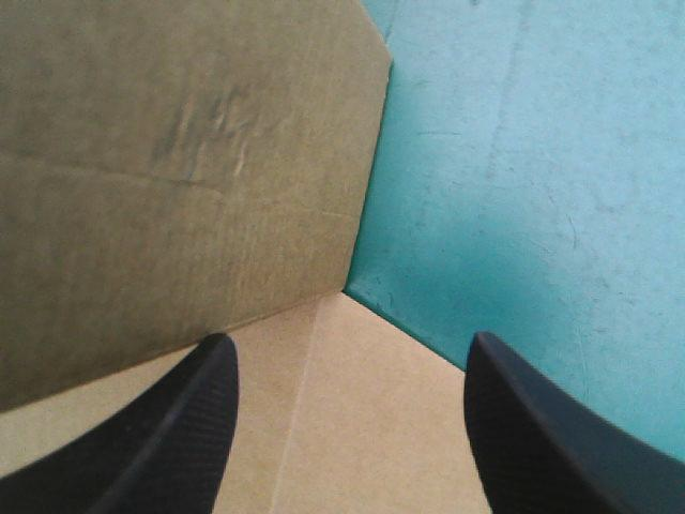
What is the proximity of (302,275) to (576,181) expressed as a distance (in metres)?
0.12

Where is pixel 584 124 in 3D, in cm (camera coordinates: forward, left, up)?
(20.9, -9.5, 4.2)

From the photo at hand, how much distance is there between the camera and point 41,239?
80 mm

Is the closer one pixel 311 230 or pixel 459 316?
pixel 311 230

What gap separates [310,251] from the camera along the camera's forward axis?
0.18 metres

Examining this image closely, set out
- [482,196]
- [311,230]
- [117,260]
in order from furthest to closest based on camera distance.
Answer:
[482,196], [311,230], [117,260]

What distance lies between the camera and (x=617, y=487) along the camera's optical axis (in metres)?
0.06

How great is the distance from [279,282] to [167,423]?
0.267ft

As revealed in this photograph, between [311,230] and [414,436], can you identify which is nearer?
[311,230]

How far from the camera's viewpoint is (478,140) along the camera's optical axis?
218mm

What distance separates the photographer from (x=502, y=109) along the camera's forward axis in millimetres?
216

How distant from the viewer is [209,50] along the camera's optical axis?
0.10 m

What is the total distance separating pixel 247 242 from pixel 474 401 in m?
0.07

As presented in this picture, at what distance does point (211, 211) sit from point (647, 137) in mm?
172

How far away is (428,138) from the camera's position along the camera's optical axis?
8.78 inches

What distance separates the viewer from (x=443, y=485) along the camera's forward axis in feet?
0.73

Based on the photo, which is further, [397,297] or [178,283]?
[397,297]

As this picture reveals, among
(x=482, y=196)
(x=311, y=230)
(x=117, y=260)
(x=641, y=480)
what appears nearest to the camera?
(x=641, y=480)

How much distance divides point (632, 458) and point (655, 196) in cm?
16.0

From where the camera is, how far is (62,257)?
0.275ft

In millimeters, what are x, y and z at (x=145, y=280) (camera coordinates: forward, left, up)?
(102, 38, -9)

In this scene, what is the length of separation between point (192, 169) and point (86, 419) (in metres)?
0.21

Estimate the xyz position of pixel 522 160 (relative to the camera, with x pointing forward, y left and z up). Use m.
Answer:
(0.214, -0.073, 0.029)
